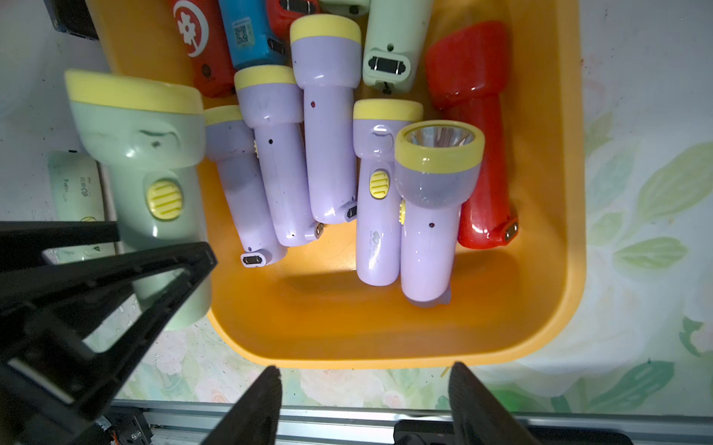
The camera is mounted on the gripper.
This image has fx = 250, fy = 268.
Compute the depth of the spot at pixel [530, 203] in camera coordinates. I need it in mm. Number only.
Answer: 157
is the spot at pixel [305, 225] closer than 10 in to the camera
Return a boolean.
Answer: True
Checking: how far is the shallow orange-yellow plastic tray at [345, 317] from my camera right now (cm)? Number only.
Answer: 20.9
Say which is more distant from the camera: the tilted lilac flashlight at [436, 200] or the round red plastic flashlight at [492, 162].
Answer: round red plastic flashlight
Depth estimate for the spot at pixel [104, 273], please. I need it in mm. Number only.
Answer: 100
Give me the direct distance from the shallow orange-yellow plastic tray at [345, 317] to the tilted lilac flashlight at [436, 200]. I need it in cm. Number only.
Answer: 12.4
